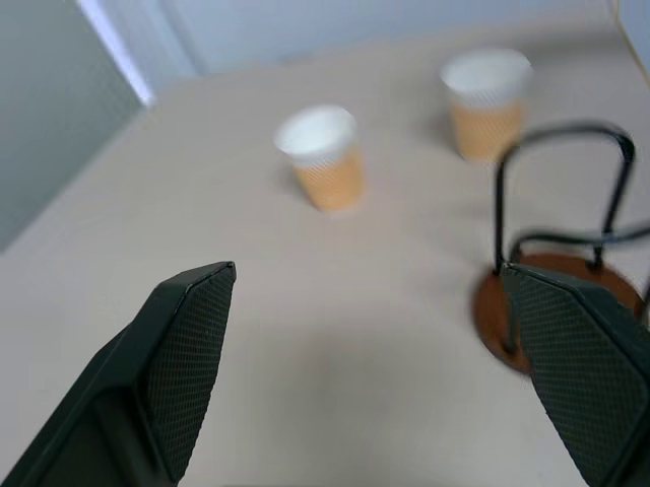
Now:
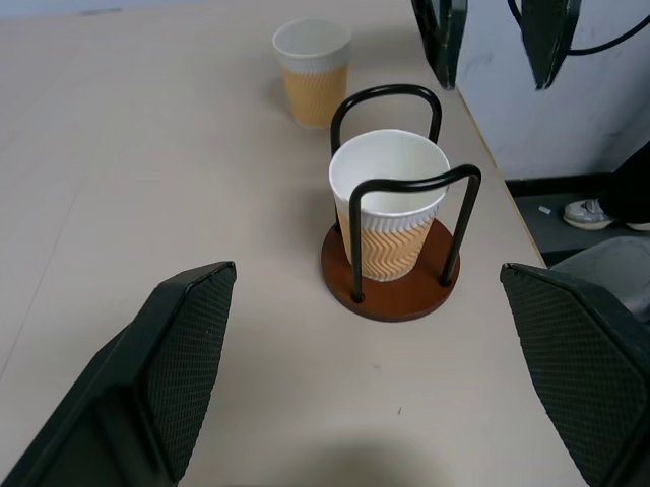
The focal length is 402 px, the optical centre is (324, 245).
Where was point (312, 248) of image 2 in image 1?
[463, 288]
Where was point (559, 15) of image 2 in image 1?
out of view
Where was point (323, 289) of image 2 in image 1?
[474, 335]
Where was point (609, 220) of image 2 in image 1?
out of view
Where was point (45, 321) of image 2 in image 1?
hidden
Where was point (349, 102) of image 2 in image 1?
[520, 145]
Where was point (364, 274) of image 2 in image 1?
hidden
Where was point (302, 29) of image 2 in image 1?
[473, 63]
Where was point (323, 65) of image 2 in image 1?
[494, 98]
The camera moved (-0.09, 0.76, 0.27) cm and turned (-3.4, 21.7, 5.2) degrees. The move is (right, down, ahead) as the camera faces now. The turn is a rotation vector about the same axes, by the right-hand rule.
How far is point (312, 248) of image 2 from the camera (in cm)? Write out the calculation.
Match in image 1: (463, 288)
Lens distortion: small
With the camera's turn undone = (463, 288) rotated by (3.4, -21.7, -5.2) degrees = (308, 257)
Parallax in y = 257 - 248 = 9 px, too small to triangulate
Estimated depth ~ 32.0 cm
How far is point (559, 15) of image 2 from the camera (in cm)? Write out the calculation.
Match in image 1: out of view, so can't triangulate
Estimated depth ~ 15.7 cm
